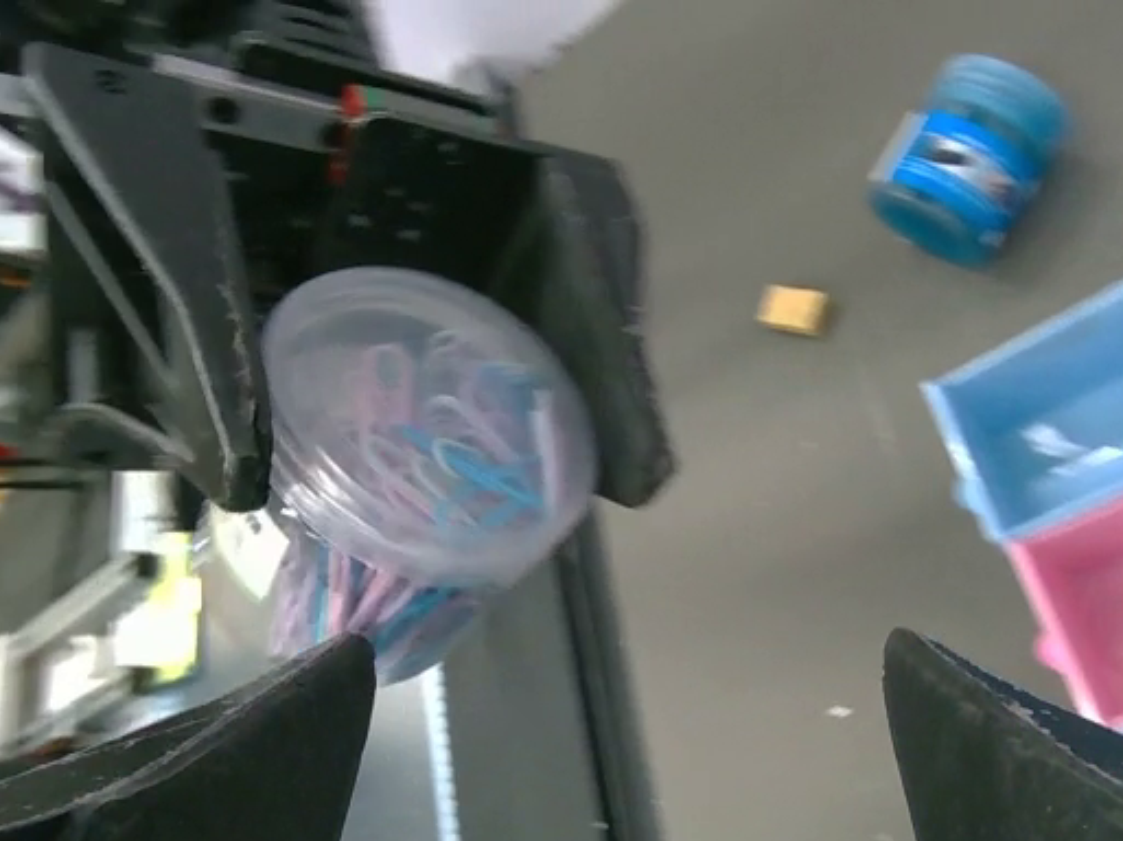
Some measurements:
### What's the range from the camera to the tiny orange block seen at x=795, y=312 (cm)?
47.3 cm

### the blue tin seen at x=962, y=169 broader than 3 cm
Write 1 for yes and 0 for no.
1

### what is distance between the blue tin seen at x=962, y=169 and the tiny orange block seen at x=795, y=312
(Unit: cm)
11.7 cm

